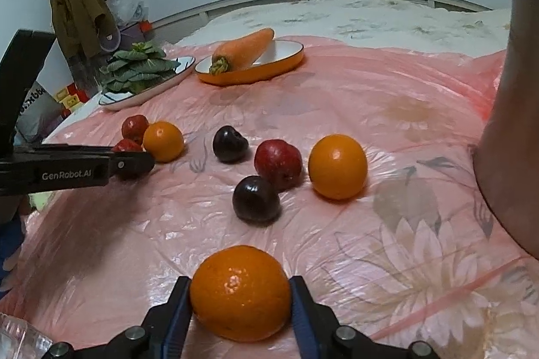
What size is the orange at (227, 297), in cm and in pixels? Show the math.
Real span ≈ 4.0 cm
Edge pixels: (192, 306), (289, 282)
Apparent span = sqrt((289 - 192)^2 + (306 - 282)^2) = 100 px
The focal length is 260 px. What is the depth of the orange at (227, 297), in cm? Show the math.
Distance from the camera = focal length * real span / apparent span = 260 * 4.0 / 100 = 10.4 cm
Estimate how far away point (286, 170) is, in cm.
16.4
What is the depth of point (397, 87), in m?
0.223
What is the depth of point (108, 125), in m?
0.317
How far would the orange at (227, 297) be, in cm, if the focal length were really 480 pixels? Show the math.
Distance from the camera = focal length * real span / apparent span = 480 * 4.0 / 100 = 19.2 cm
